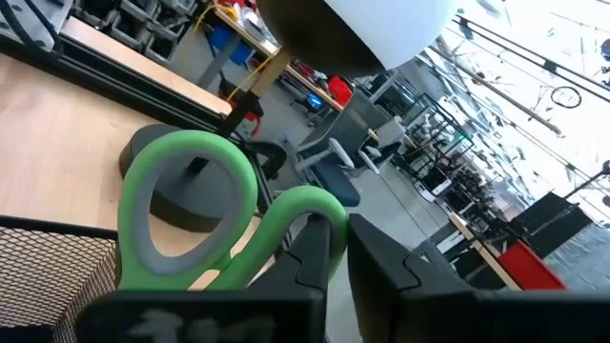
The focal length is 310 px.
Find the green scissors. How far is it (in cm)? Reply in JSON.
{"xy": [153, 271], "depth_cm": 9.4}
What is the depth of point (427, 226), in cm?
429.3
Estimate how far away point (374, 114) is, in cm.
254.5
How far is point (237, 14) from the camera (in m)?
2.03
